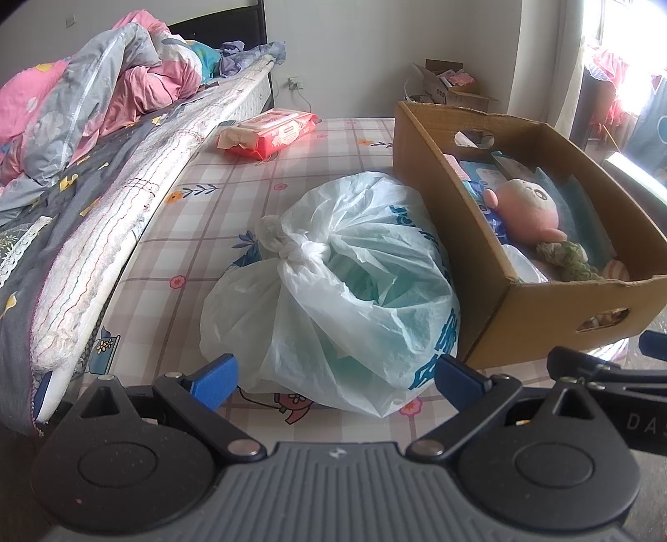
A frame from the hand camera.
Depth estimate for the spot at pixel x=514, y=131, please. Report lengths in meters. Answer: Maybe 0.439 meters.
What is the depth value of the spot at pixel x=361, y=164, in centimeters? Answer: 50.7 centimeters.
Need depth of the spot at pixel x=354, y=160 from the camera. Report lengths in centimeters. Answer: 51.7 centimeters.
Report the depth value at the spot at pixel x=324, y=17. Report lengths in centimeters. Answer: Depth: 138.1 centimeters.
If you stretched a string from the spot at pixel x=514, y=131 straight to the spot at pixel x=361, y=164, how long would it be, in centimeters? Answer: ~29.0 centimeters
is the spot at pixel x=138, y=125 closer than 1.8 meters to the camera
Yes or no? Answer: Yes.
